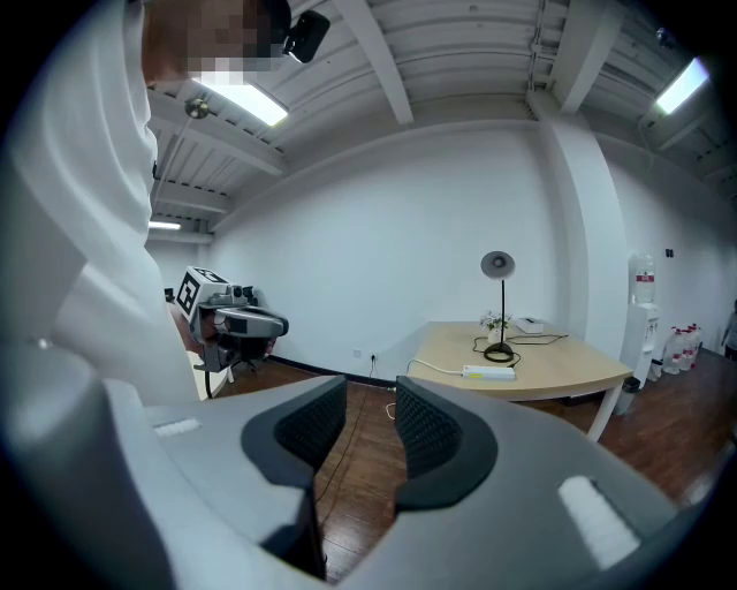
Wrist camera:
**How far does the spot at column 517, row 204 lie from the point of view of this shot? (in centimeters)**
approx. 108.7 cm

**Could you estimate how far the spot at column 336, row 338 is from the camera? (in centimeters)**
approx. 192.0 cm

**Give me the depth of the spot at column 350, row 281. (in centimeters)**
approx. 178.5 cm

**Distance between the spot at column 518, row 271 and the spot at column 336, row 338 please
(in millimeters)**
approx. 1888 mm

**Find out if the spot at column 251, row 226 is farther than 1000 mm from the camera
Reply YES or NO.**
YES

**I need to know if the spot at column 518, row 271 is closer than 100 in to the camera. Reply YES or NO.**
YES

